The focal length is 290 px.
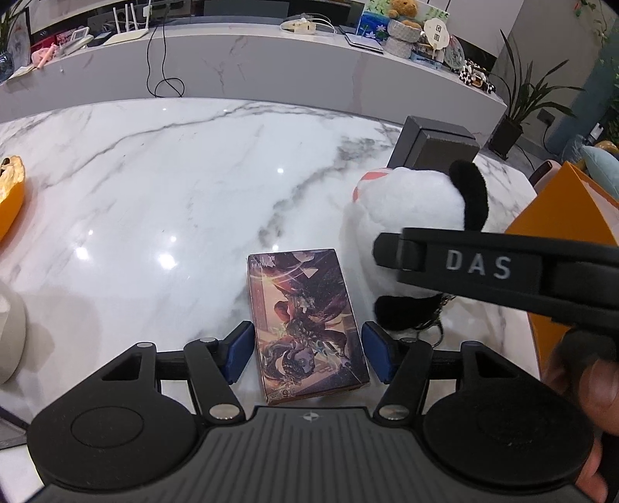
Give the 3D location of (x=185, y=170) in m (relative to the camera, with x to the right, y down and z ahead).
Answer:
(-0.113, -0.081, 0.235)

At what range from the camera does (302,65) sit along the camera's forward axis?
36.92 inches

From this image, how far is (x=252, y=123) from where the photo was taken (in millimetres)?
291

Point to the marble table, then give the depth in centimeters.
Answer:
[155,186], 22.0 centimeters

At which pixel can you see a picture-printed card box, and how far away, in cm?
(306, 321), 14.4 cm

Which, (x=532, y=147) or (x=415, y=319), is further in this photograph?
(x=532, y=147)

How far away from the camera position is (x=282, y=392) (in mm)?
124

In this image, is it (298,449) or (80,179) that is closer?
(298,449)

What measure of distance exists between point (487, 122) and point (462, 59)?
0.342m

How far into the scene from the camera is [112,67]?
78.9 cm

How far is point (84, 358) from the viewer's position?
13.6cm

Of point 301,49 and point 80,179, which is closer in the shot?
point 80,179

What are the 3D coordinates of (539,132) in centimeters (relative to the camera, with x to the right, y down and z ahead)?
(155.9, -87.9, 136.9)

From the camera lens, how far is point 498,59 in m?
1.008

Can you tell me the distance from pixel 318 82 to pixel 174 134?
95.8cm

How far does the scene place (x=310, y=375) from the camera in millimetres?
130

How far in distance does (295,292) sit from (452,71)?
1.451 metres

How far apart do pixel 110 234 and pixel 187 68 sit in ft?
3.532

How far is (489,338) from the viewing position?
0.652 feet
